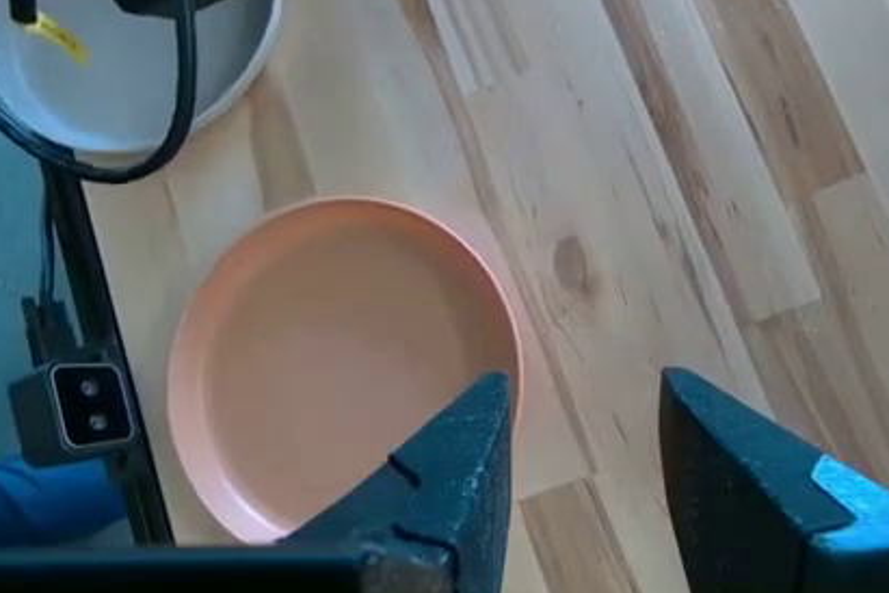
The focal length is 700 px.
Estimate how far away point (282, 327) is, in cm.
37.9
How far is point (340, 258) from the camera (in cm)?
37.8
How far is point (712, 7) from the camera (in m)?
0.37
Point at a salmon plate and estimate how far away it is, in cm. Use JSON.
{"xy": [347, 377], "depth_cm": 37.1}
